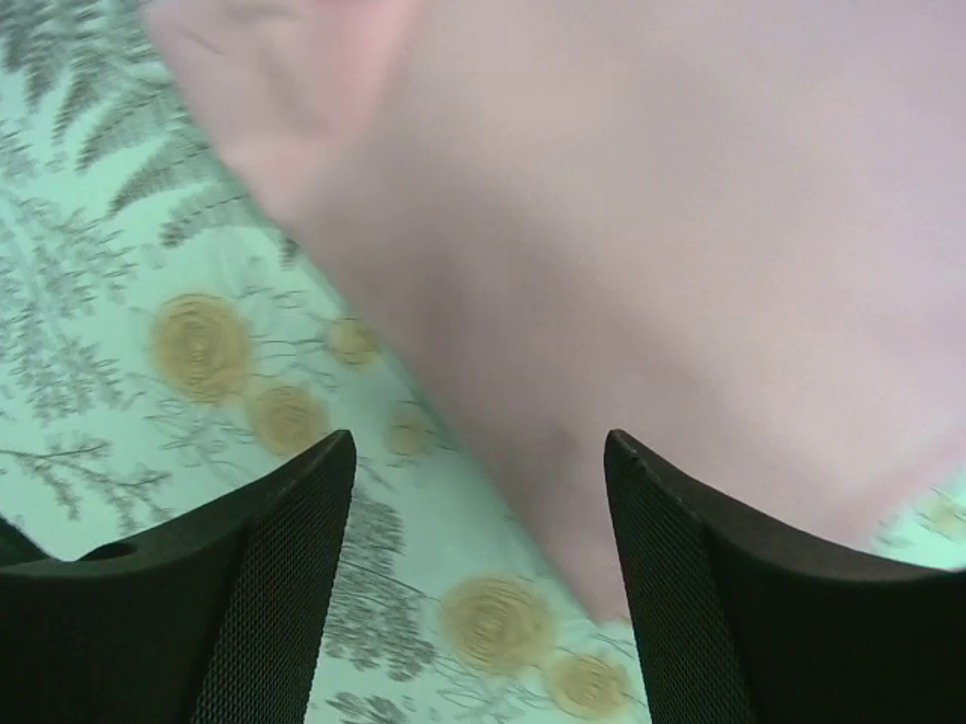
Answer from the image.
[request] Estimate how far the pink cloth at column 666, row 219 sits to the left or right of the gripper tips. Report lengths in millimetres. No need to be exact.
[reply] 58mm to the right.
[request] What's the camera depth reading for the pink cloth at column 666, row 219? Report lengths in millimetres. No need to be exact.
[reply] Around 184mm.
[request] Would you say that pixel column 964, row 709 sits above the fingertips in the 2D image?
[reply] No.
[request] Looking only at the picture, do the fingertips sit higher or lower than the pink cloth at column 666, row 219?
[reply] Lower.
